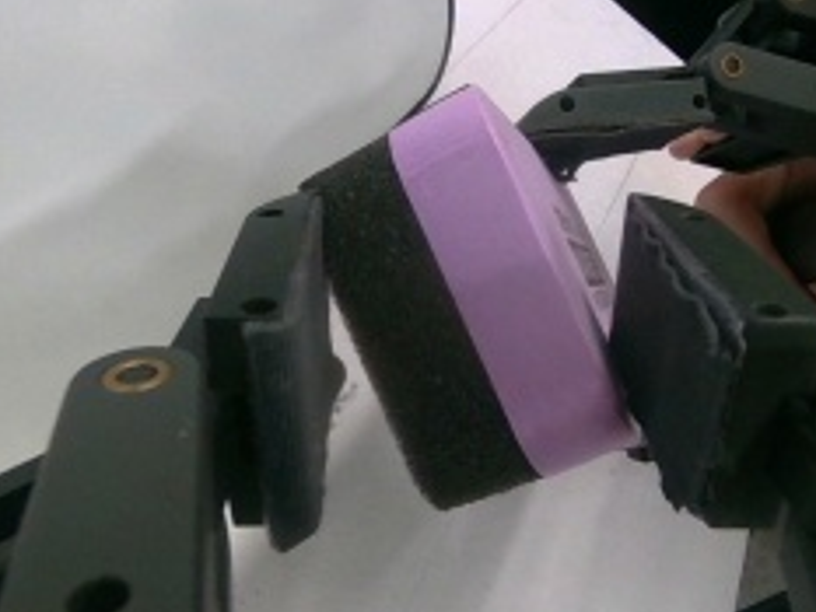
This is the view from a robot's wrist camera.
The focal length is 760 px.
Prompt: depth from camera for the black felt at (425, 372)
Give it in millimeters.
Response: Somewhere near 115 mm.

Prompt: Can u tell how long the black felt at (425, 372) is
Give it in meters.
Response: It comes to about 0.058 m.

